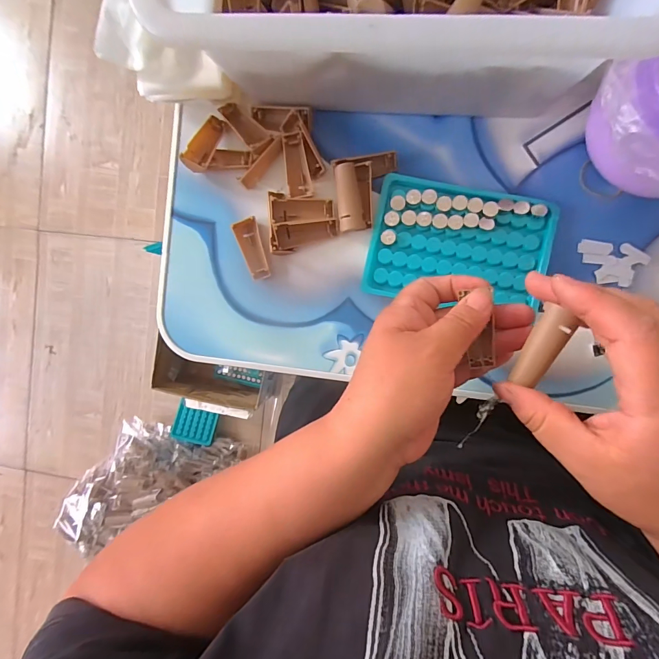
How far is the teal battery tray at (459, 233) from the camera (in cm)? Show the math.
Edge pixels: (372, 232), (548, 263)
True size ≈ 13.7 cm
Size in pixels = √((548 − 372)² + (263 − 232)²) = 179 px
Focal length ≈ 380 px
Distance from the camera = focal length × true size ÷ size in pixels = 380 × 13.7 ÷ 179 = 29.1 cm
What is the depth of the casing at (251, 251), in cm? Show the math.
Edge pixels: (242, 219), (262, 279)
True size ≈ 5.1 cm
Size in pixels = √((262 − 242)² + (279 − 219)²) = 63 px
Distance from the camera = focal length × true size ÷ size in pixels = 380 × 5.1 ÷ 63 = 30.8 cm
